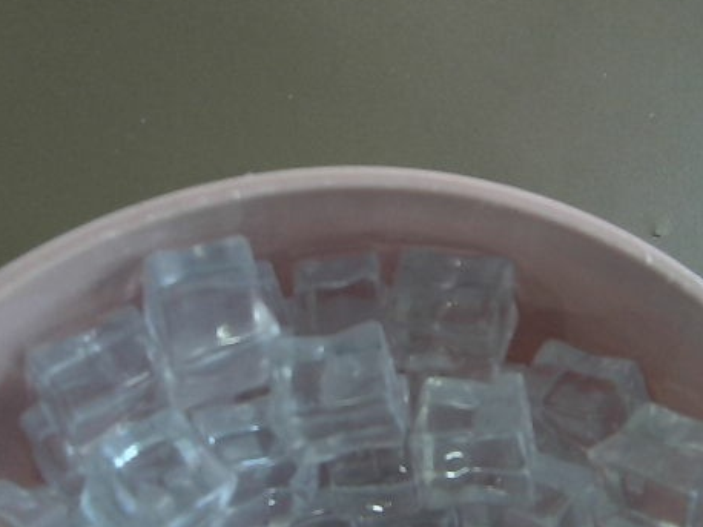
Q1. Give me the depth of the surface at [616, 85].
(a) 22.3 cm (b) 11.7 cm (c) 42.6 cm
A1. a

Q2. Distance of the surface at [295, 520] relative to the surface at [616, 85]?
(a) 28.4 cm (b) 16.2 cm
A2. b

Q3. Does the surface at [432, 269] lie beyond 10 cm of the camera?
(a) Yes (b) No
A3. a

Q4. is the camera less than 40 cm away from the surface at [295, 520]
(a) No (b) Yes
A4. b

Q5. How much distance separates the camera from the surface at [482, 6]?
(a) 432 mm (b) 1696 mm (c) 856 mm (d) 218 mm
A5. d

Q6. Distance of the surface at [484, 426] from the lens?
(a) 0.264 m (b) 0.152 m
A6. b

